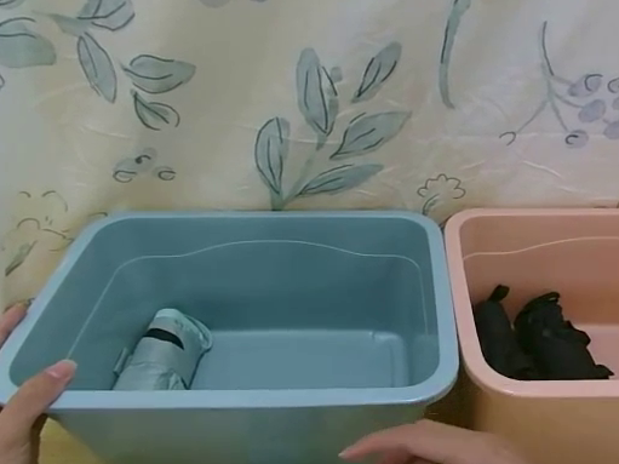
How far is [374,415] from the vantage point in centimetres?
46.1

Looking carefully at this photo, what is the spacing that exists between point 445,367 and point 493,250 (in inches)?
8.23

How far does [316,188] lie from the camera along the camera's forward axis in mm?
545

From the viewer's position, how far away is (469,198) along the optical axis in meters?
0.553

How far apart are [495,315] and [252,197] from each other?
0.897 feet

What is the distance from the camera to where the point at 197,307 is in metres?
0.637

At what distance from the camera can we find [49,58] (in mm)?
497

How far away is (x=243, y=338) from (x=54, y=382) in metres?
0.258

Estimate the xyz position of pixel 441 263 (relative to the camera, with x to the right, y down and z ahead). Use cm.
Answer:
(11.2, 3.0, 47.0)

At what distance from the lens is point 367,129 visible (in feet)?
1.601

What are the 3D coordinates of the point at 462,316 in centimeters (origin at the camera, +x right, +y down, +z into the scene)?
(11.6, 7.1, 42.0)

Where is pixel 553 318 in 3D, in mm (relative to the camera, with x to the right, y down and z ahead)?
(249, 98, 549)

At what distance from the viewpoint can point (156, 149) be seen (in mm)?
539

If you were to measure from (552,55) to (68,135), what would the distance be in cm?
41.7

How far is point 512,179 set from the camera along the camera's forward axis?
533mm

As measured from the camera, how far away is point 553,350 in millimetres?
527
